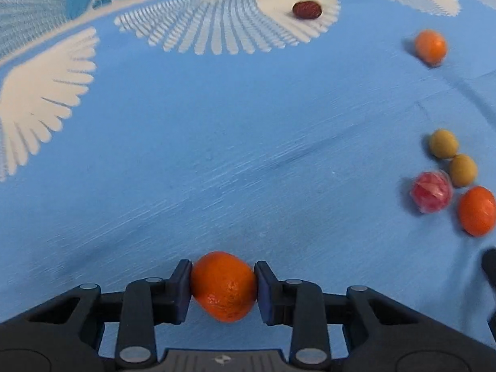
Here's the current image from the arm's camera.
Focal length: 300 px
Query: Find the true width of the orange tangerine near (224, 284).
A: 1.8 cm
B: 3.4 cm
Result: B
